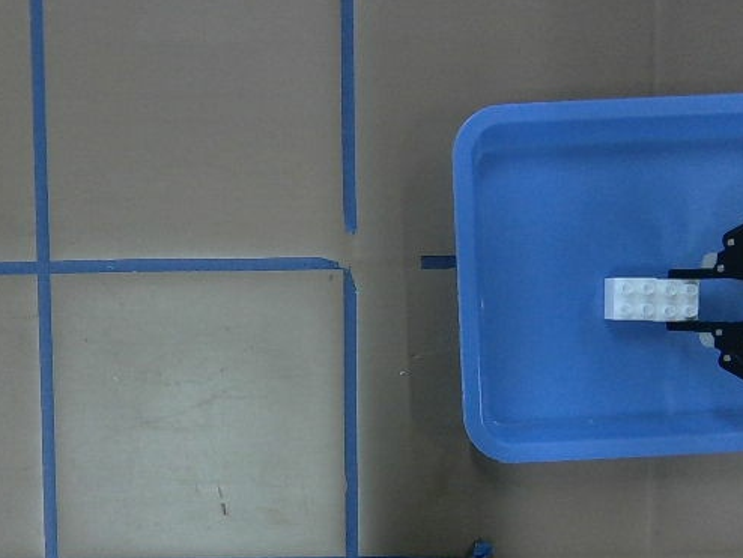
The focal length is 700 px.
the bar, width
0.03 meters
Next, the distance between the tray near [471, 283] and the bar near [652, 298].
0.14 meters
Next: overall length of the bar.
0.07 meters
